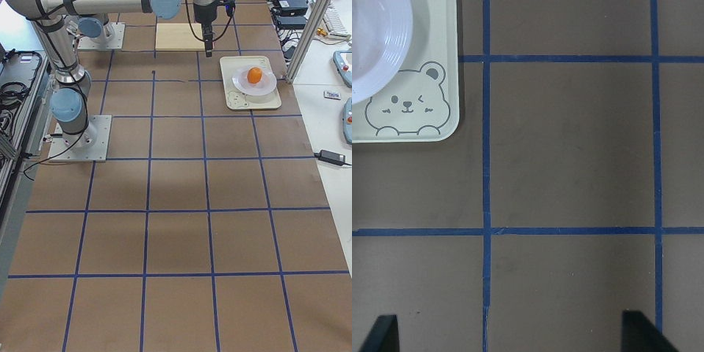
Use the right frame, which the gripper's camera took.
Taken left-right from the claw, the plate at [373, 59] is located 15.9 cm to the left.
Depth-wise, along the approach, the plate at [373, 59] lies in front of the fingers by 36.5 cm.
